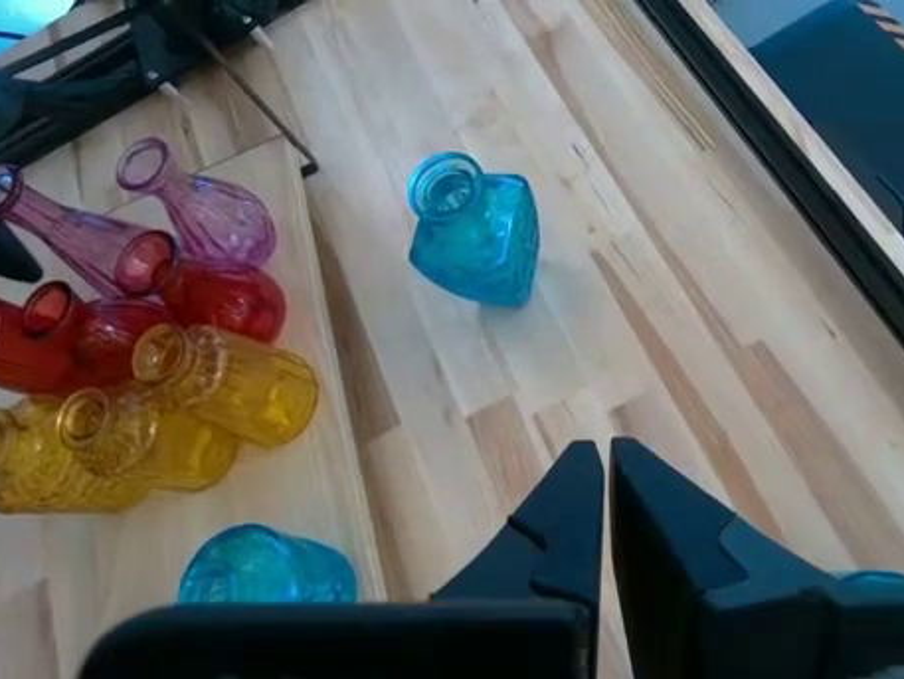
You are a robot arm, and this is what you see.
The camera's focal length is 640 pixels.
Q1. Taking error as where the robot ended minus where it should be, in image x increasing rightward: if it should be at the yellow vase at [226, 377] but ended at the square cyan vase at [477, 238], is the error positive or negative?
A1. Positive

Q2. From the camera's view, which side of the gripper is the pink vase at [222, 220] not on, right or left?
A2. Right

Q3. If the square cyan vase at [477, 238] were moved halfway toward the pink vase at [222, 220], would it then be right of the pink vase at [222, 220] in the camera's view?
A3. Yes

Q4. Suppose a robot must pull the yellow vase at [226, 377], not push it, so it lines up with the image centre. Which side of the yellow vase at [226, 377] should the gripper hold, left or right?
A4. Right

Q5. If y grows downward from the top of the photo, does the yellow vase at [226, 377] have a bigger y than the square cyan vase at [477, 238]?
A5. Yes

